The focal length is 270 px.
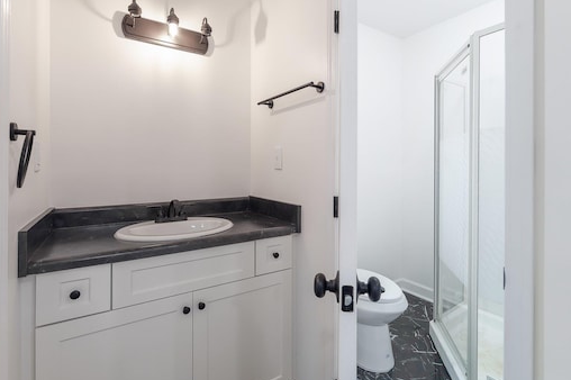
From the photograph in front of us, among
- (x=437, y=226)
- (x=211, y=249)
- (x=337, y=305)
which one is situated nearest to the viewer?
(x=337, y=305)

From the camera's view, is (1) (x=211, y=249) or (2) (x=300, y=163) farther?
(2) (x=300, y=163)

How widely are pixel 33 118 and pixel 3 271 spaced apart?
623 millimetres

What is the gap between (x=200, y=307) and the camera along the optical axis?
46.8 inches

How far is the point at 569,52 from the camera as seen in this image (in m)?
0.44

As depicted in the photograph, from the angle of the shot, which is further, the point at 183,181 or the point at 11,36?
the point at 183,181

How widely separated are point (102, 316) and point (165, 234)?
0.51 meters

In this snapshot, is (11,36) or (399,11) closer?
(11,36)

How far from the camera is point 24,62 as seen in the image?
921mm

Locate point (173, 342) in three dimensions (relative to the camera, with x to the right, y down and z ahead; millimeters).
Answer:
(-458, 623, 1141)

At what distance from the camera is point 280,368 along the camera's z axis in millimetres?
1439

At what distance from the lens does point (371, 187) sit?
2512 mm

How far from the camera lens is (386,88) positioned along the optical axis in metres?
2.59

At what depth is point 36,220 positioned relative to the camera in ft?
3.41

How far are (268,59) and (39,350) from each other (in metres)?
1.71

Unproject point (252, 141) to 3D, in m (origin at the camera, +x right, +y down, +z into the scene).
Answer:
(-0.23, -0.35, 1.92)

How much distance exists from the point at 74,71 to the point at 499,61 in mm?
2437

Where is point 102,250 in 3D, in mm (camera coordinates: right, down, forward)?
(-672, 220, 1018)

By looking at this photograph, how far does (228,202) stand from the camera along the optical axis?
1839 mm

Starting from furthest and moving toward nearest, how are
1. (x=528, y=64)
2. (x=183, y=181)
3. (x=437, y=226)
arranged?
1. (x=437, y=226)
2. (x=183, y=181)
3. (x=528, y=64)

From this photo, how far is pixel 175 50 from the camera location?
1629mm

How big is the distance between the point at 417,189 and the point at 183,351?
7.50ft

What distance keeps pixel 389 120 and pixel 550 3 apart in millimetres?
2247
